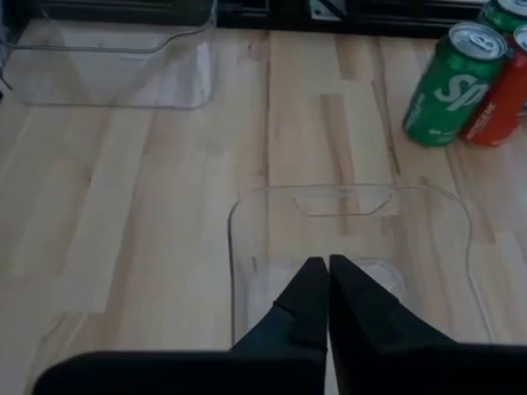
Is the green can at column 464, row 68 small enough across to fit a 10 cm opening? Yes.
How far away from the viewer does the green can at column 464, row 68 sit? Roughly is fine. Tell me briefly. Looks like 35 cm.
